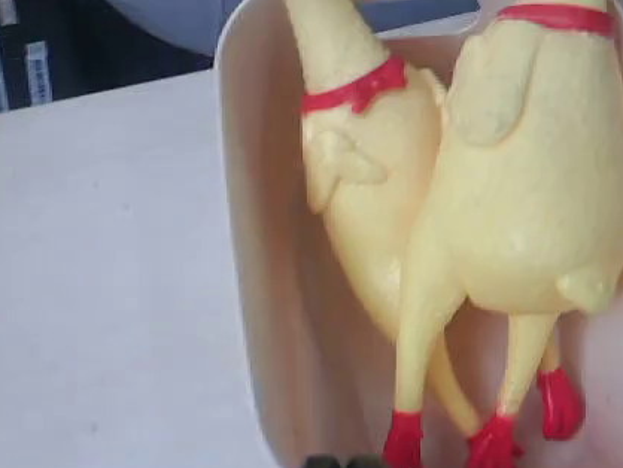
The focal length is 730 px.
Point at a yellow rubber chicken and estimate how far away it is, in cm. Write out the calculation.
Pixel: (523, 227)
Edges: (418, 218), (622, 270)
Size in pixels = √((622 − 418)² + (270 − 218)²) = 211 px
Real size ≈ 8.5 cm
Distance from the camera = focal length × real size ÷ size in pixels = 730 × 8.5 ÷ 211 = 29.4 cm
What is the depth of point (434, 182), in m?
0.311
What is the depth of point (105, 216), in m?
0.448
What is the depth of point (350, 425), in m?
0.398
